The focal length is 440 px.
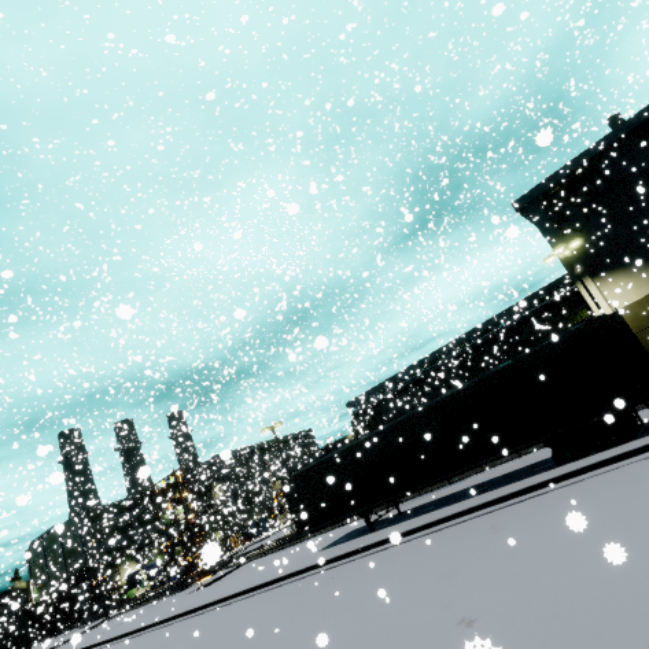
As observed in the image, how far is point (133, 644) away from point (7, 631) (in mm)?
40376

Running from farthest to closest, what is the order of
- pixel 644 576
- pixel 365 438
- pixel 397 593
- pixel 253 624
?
pixel 365 438, pixel 253 624, pixel 397 593, pixel 644 576

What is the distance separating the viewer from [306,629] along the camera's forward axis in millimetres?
10458

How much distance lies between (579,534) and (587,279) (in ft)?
88.4

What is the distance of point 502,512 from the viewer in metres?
12.5

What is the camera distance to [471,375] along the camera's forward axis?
123ft

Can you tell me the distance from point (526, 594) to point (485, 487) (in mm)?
10314

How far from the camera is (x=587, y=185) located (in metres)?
30.3

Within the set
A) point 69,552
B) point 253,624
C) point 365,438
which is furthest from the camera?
point 69,552

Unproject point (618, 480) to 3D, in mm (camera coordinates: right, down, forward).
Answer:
(7097, 3761, 10115)

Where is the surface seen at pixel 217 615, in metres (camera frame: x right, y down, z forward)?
(-4.22, 11.74, 18.27)

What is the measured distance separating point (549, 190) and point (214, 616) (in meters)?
33.2

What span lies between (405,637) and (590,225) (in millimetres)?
31547

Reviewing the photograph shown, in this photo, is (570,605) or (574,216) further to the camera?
(574,216)

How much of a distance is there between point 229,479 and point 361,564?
67.4 meters

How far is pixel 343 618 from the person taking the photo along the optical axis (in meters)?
9.91

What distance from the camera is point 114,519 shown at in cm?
7758

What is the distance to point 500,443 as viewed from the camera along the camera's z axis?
14801 mm

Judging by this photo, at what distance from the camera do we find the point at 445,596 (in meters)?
8.22

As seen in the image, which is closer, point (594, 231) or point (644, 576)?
point (644, 576)

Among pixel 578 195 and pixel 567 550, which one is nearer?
pixel 567 550

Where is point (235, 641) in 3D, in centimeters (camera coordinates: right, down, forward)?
(-242, 883, 1260)

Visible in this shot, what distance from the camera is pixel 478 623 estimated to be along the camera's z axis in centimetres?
649
